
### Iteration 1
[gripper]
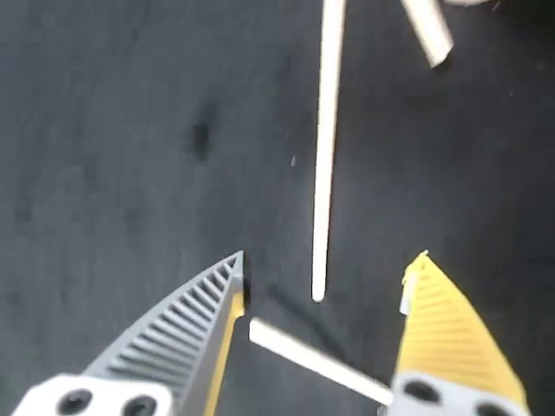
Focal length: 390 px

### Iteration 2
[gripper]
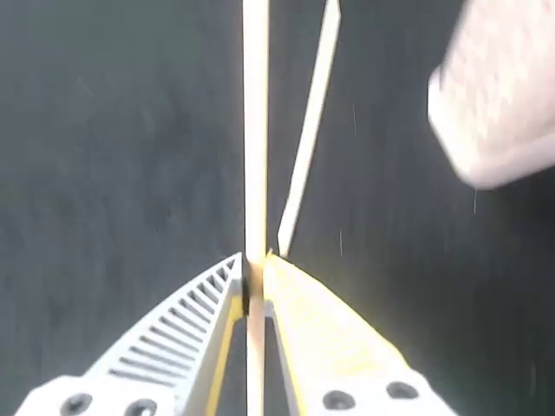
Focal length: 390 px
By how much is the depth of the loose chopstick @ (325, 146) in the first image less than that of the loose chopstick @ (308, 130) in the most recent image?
120 mm
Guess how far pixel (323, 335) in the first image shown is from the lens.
approximately 188 mm
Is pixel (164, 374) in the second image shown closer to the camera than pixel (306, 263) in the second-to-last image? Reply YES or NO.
YES
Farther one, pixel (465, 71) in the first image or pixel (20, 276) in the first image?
pixel (20, 276) in the first image
